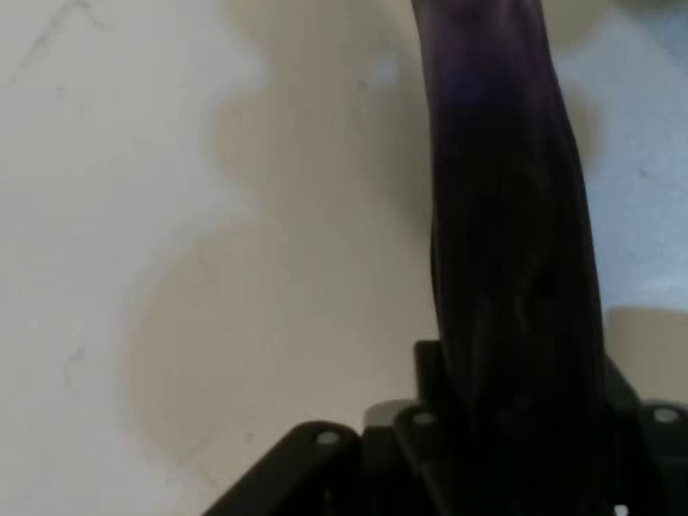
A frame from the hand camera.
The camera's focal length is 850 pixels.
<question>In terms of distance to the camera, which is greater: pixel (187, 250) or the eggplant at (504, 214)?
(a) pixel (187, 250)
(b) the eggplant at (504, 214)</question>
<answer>a</answer>
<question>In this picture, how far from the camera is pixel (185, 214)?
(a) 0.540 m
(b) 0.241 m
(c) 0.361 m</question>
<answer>b</answer>
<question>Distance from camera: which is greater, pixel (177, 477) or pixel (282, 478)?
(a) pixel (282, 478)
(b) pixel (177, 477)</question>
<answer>b</answer>
